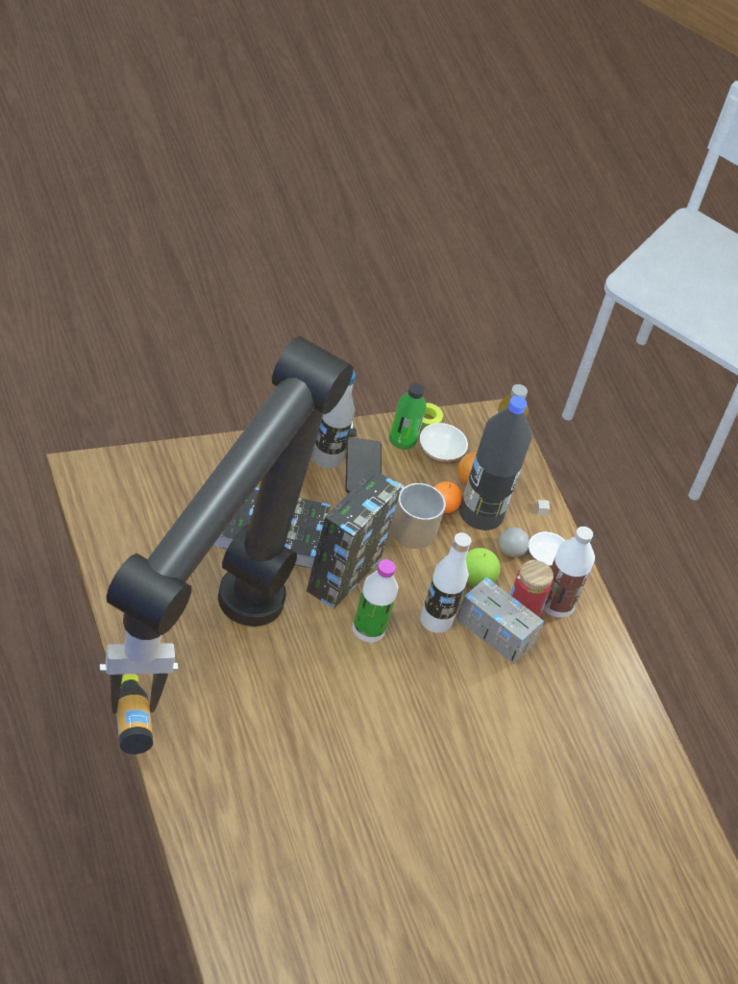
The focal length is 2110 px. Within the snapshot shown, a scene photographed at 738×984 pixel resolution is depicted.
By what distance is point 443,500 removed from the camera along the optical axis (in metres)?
3.93

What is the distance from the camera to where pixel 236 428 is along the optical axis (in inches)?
201.78

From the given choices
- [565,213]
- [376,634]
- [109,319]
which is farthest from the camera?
[565,213]

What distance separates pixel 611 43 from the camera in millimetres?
6441

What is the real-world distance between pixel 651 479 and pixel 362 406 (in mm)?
740

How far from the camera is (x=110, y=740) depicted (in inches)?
176.13

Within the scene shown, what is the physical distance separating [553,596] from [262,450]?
0.77 metres

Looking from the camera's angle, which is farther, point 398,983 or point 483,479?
point 483,479

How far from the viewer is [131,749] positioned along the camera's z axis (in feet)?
11.37

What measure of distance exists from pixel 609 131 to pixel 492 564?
2.61 meters

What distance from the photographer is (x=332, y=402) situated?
3417mm

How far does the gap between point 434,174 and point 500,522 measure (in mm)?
2094

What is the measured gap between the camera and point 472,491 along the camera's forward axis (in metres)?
3.96

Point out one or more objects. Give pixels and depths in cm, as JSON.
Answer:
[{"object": "box", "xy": [500, 620], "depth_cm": 378.2}]

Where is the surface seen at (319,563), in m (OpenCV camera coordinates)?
(-0.088, 0.128, 3.768)

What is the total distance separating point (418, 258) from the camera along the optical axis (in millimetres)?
5643

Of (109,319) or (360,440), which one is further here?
(109,319)

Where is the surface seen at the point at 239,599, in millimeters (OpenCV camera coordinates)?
(-230, 191, 3755)
